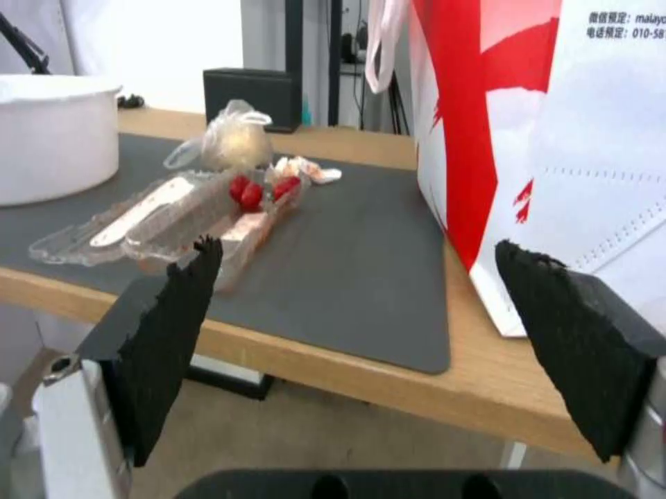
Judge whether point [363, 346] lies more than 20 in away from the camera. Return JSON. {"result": false}
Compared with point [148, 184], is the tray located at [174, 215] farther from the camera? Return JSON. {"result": false}
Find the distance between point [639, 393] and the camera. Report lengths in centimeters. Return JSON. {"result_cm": 7.5}
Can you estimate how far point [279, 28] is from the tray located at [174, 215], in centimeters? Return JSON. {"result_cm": 84.8}
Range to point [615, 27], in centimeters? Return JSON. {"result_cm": 19.4}
